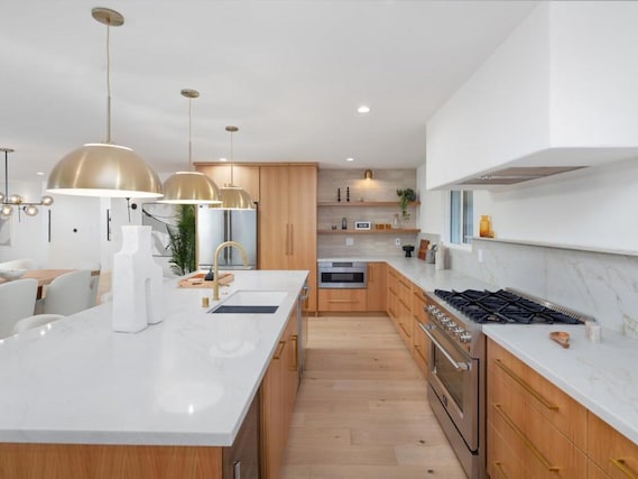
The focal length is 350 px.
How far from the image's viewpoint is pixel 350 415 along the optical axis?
2.55 metres

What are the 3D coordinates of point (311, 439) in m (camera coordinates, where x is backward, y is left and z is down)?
(-2.27, 0.05, 1.30)

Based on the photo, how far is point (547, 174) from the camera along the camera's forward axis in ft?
6.49

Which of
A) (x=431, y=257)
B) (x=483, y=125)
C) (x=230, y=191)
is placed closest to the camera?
(x=483, y=125)

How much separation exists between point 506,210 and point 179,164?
4614 mm

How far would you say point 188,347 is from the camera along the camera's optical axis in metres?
1.47

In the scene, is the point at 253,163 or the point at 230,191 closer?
the point at 230,191

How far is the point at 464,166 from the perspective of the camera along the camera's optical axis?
87.2 inches

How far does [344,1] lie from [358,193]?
14.0 ft

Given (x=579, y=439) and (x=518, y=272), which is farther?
(x=518, y=272)

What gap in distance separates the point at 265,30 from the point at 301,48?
23 centimetres

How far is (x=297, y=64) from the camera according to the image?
2.05 metres

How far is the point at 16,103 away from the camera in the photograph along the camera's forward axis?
278cm

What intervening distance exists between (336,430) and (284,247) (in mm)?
3155

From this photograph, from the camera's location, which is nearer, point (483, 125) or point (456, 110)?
point (483, 125)

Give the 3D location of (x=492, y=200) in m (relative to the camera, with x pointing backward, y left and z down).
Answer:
(-2.89, -1.45, -0.33)

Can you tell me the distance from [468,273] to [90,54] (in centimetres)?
347

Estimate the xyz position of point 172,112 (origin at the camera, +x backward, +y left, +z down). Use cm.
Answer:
(-294, 123, -106)

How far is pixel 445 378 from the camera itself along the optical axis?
2.27m

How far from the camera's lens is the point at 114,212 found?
276 inches

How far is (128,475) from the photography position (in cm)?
92

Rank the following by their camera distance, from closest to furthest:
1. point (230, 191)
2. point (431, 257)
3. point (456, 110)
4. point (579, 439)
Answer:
1. point (579, 439)
2. point (456, 110)
3. point (230, 191)
4. point (431, 257)

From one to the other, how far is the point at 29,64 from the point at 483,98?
2694mm
